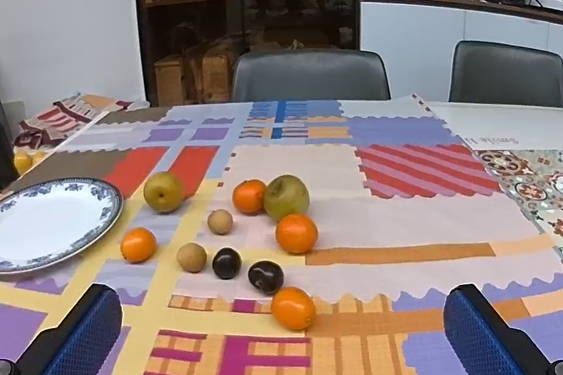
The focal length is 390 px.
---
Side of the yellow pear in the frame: left.
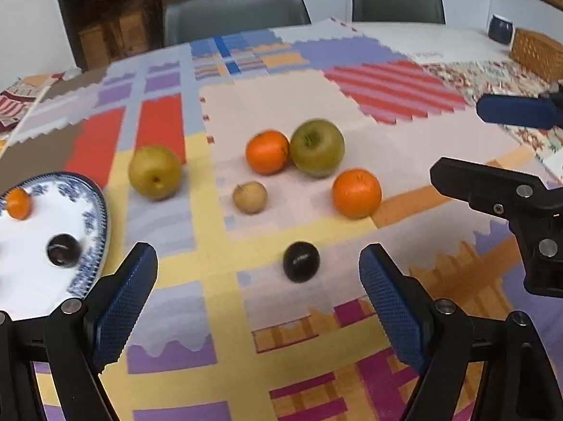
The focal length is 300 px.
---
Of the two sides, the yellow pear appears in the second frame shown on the left.
